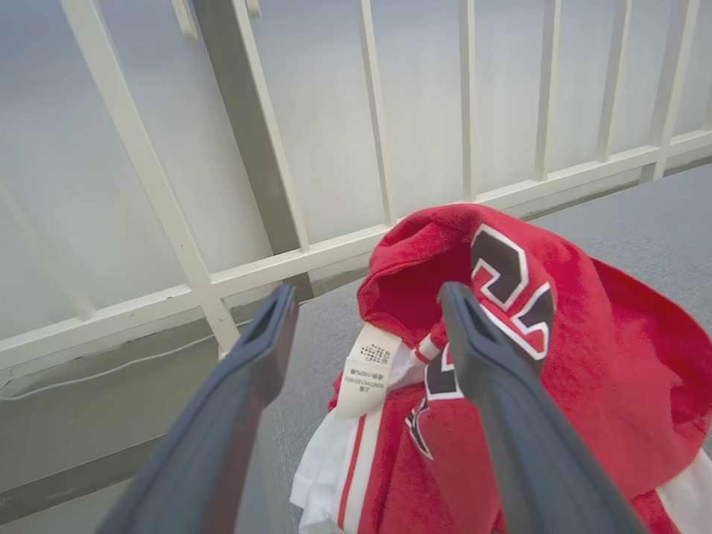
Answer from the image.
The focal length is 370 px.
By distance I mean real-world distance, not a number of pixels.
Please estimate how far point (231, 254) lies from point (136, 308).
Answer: 23.9 cm
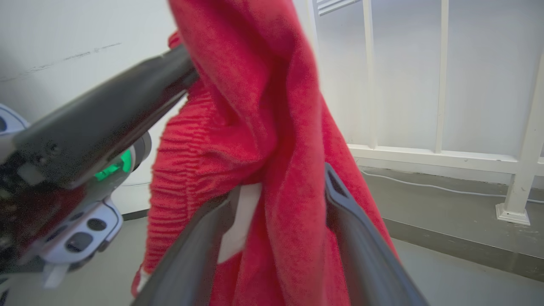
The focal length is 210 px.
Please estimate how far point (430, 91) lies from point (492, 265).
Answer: 58.3 cm
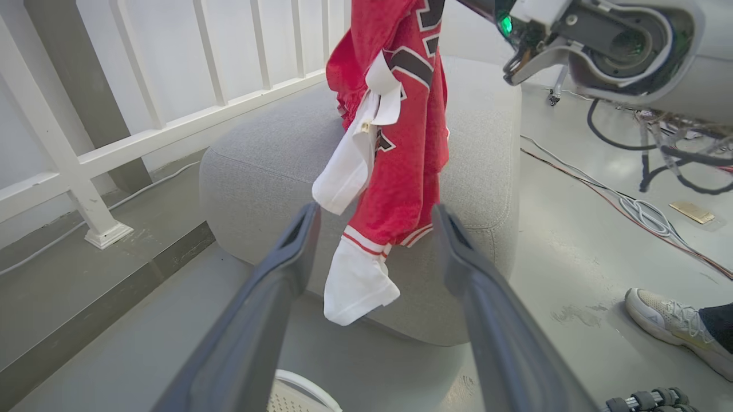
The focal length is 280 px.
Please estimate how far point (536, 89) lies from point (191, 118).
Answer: 233.8 cm
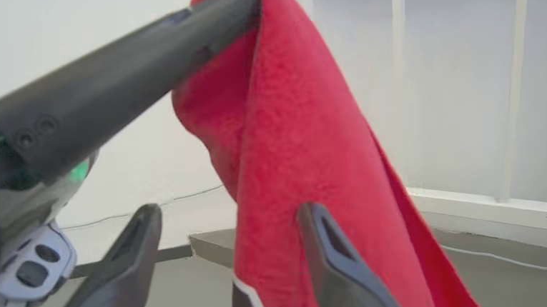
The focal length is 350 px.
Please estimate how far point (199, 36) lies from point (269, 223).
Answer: 6.4 cm
